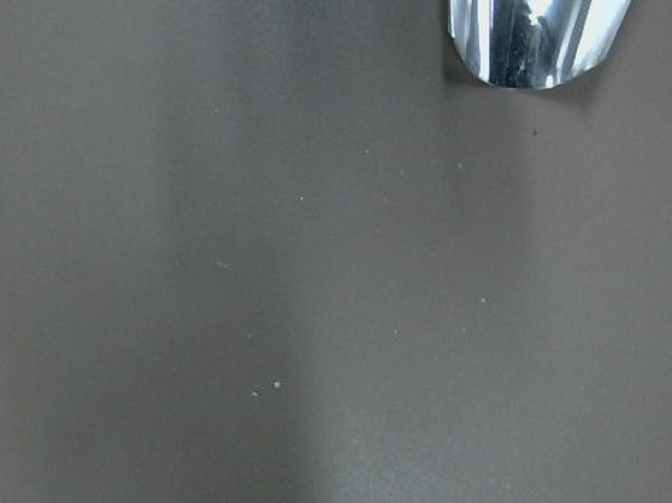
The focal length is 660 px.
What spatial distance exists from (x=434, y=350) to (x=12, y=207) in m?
0.206

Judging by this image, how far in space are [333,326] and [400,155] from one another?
86mm

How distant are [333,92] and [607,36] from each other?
125 millimetres

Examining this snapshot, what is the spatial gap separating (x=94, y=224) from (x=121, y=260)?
0.067 feet

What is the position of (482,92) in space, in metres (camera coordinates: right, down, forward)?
(0.068, -0.074, 0.302)

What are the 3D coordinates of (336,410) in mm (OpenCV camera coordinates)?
(0, 74, 306)

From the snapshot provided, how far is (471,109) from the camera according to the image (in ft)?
0.991

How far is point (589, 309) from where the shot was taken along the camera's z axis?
0.302 metres

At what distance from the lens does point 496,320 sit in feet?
0.996

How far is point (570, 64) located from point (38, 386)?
0.284m

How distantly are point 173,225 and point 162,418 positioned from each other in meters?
0.090

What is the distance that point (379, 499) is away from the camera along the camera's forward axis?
306mm

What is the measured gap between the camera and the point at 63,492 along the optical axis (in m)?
0.309

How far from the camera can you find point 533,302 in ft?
0.994

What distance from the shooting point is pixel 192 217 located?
0.305m

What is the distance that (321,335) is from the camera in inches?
12.02

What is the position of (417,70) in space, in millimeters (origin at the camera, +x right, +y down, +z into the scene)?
(38, -84, 302)

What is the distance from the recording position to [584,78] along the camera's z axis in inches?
11.84
